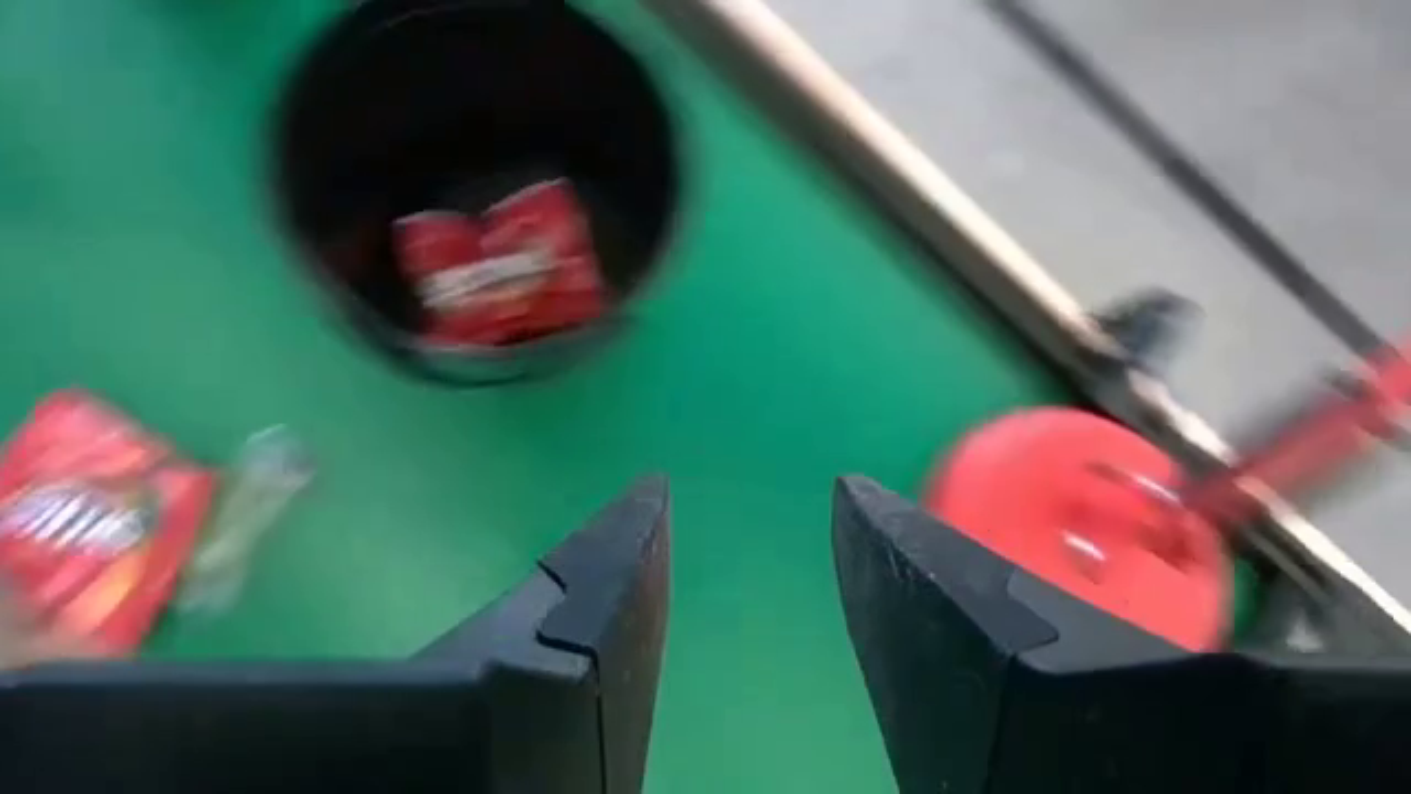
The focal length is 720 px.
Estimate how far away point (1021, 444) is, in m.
0.347
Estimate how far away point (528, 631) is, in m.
0.062
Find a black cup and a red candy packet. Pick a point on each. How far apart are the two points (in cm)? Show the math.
Black cup: pixel (457, 100), depth ≈ 30.7 cm
Red candy packet: pixel (501, 265), depth ≈ 33.7 cm
Difference across the image ≈ 6.7 cm
Depth difference = 33.7 - 30.7 = 3.0 cm
Straight-line distance = √(difference across the image² + depth difference²) = √(6.7² + 3.0²) = 7.3 cm
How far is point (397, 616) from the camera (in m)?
0.314
